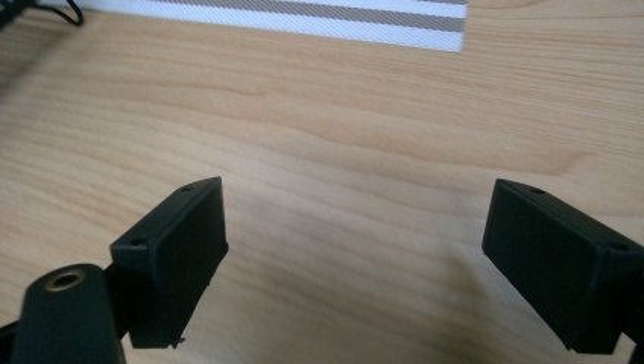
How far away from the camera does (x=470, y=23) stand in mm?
166

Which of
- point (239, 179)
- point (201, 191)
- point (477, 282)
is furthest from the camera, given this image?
point (239, 179)

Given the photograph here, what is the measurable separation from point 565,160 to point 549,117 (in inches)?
0.81

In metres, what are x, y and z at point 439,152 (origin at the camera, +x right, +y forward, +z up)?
(0.048, 0.133, 0.012)

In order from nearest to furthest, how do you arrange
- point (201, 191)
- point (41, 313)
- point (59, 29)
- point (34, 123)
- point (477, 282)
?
point (41, 313), point (201, 191), point (477, 282), point (34, 123), point (59, 29)

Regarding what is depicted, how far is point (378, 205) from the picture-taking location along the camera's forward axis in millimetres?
125

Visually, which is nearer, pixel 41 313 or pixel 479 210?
pixel 41 313

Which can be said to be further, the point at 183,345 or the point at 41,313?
the point at 183,345

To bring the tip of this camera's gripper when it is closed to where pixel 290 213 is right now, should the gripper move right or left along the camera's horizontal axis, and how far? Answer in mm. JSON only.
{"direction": "left", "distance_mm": 21}

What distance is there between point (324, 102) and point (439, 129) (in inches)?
2.05

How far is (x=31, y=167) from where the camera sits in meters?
0.15

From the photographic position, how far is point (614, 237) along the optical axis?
2.53 inches

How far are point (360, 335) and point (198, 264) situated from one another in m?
0.06

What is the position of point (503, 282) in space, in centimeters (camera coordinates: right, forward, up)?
(6.0, 10.8, -3.3)

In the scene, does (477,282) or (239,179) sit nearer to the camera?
(477,282)

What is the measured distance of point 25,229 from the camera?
137mm

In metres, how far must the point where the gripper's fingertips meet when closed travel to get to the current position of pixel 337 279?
0.03

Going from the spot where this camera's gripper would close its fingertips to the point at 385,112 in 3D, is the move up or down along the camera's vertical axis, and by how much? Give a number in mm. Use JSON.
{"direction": "up", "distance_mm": 37}

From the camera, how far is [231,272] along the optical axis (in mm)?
120

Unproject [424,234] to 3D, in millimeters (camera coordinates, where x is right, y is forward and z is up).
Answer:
(37, 118, -19)

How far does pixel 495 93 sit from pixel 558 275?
0.321ft

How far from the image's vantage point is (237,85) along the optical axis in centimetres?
16.3

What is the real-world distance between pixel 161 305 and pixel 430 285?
8.2cm

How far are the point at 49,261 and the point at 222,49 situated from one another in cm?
12.6

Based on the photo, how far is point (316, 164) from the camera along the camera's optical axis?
5.38 inches

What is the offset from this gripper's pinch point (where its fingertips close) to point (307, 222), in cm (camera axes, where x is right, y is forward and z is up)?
(-1.4, 1.3, -0.9)

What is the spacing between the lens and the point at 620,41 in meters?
0.15
